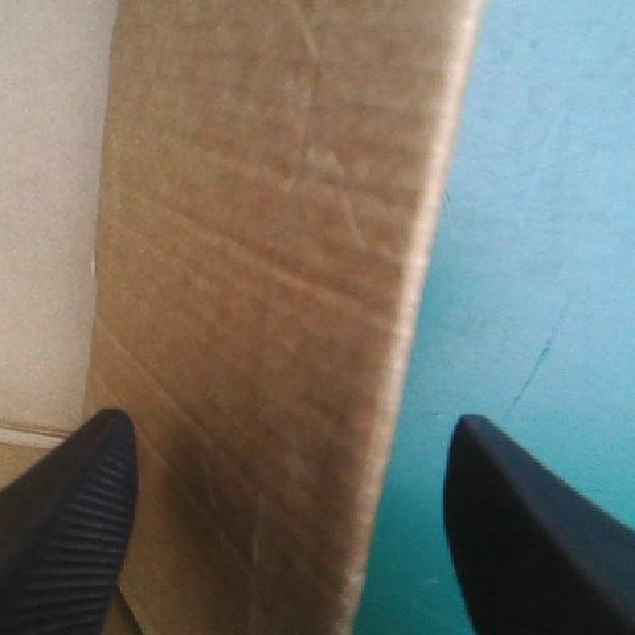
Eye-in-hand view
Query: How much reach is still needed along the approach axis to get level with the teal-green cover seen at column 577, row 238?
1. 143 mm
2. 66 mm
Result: 2.
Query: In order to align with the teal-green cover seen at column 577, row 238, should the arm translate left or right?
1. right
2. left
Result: 1.
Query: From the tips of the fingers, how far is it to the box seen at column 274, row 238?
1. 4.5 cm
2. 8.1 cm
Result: 1.
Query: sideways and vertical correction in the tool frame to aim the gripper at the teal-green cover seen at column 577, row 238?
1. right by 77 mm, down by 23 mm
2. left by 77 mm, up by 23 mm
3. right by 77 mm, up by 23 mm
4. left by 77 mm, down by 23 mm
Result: 3.
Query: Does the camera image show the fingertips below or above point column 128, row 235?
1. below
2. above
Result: 1.
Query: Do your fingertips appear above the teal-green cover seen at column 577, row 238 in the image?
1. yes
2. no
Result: 2.
